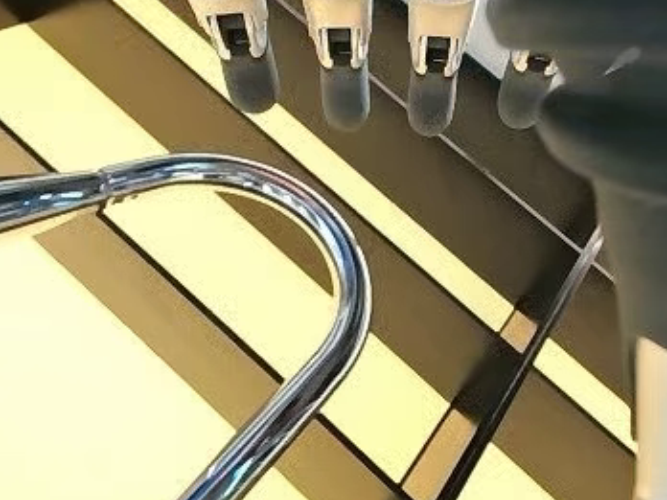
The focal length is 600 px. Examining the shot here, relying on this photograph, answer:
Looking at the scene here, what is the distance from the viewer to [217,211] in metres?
0.749

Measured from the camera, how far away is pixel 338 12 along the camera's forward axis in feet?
0.559

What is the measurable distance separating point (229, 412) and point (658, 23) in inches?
22.89

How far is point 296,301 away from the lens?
724mm

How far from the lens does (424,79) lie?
0.630 ft

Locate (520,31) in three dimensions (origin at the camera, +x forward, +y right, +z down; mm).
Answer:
(66, 21, -25)

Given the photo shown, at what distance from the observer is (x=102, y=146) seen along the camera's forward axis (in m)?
0.762

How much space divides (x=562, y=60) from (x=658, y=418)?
0.049m

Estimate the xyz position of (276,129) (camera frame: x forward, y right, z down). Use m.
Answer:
(0.851, -0.079, -0.171)

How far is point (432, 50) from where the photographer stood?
0.593ft

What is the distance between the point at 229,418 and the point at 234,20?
19.75 inches

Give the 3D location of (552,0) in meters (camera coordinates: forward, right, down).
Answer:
(0.061, 0.023, -0.026)

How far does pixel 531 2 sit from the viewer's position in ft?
0.206

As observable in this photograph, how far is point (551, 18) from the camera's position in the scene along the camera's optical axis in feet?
0.204

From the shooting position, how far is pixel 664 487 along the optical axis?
8.2 centimetres
